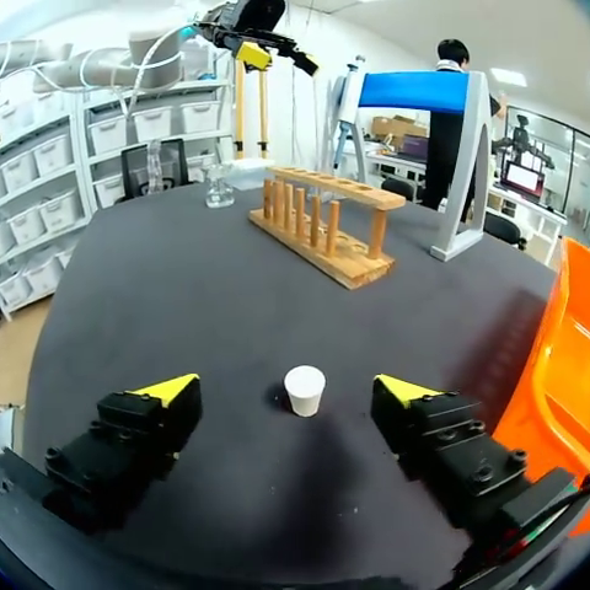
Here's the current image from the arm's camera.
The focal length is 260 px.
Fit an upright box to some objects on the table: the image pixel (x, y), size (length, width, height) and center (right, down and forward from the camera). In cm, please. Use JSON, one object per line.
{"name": "white rubber stopper", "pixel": [305, 385], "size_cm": [2.1, 1.8, 2.6], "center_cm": [0.5, 5.6, 13.8]}

